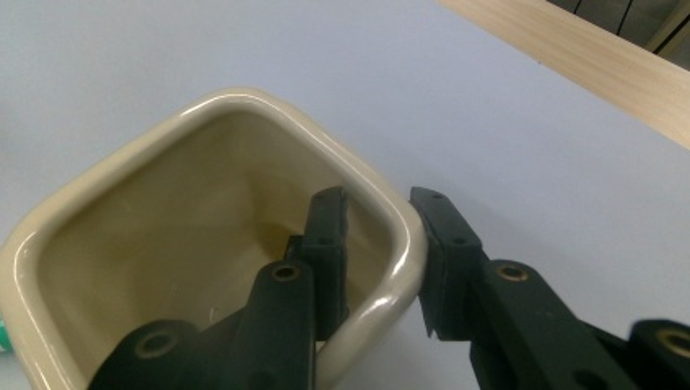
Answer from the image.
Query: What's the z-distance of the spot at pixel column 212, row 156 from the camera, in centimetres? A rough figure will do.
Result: It's 10 cm away.
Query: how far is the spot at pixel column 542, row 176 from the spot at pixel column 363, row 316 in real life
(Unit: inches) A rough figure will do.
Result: ~7 in
